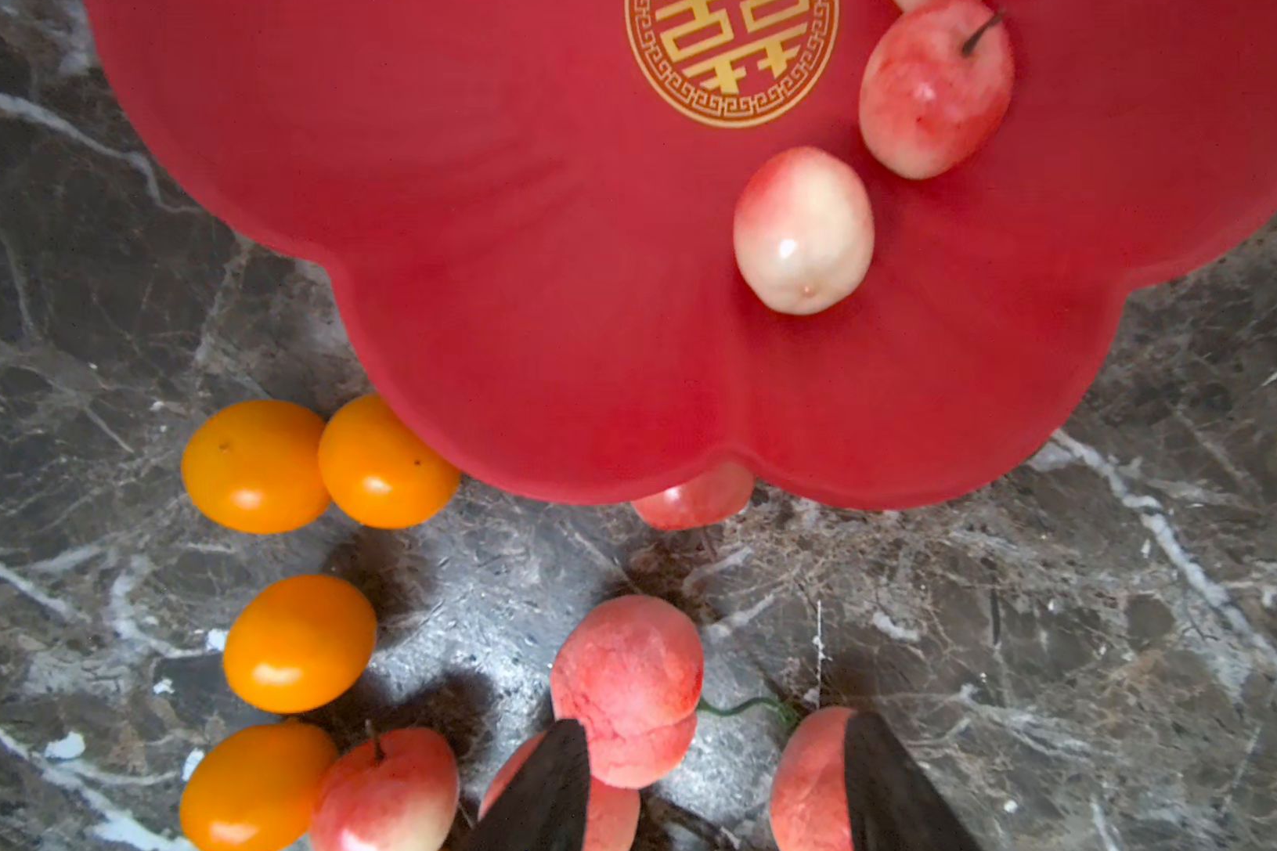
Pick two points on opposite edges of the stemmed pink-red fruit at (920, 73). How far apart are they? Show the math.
Actual size ≈ 3.5 cm
Opposite edges: (878, 42), (995, 130)
Size in the image = √((995 - 878)² + (130 - 42)²) = 146 px
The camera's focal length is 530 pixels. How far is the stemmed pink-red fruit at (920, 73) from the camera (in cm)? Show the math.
Distance from the camera = focal length × actual size / size in the image = 530 × 3.5 / 146 = 12.7 cm
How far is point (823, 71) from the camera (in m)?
0.149
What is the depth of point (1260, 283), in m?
0.160
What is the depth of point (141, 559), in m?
0.158
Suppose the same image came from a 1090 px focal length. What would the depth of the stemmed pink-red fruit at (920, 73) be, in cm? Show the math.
Distance from the camera = focal length × actual size / size in the image = 1090 × 3.5 / 146 = 26.1 cm
